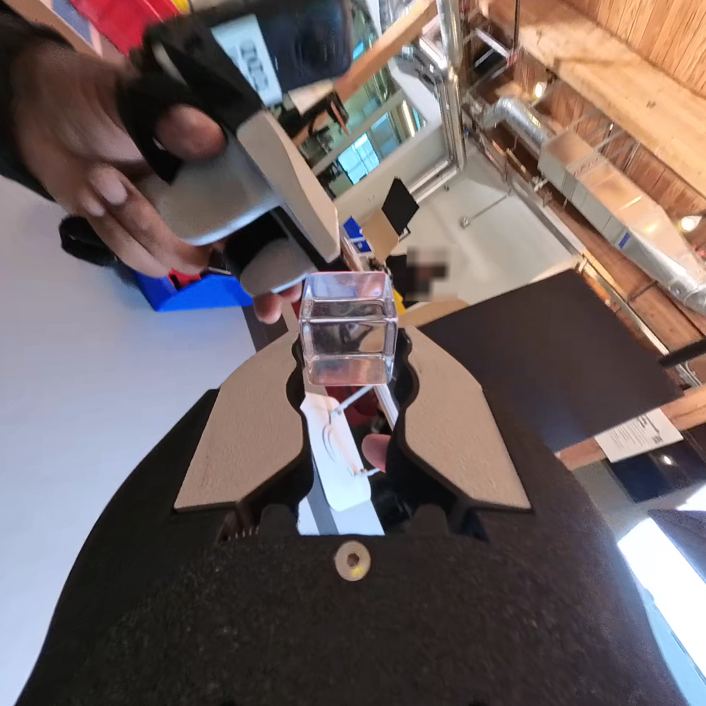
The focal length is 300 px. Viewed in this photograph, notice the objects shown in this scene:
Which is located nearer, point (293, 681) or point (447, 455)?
point (293, 681)

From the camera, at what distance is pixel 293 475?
0.070 meters

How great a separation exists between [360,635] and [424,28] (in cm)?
577.0

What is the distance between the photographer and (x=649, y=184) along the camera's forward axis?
3112 millimetres

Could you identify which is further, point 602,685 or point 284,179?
point 284,179

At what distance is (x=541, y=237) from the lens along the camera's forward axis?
432.1 cm

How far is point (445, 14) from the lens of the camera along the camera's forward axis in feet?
10.405

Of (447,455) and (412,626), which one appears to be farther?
(447,455)

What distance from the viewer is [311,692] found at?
37 mm

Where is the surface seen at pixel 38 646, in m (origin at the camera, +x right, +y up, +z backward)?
(-0.195, -0.182, -0.183)

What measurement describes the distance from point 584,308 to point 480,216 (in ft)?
16.239

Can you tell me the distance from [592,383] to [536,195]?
4.823 metres

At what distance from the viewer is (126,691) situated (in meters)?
0.038

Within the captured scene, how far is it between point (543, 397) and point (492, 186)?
17.737 feet

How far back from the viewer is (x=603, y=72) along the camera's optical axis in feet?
8.400

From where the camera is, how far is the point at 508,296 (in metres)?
0.572

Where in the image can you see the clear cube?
[347,336]

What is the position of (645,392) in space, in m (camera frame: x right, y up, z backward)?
(0.479, -0.065, -0.484)

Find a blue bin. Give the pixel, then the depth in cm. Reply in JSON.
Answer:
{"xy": [191, 296], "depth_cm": 38.6}
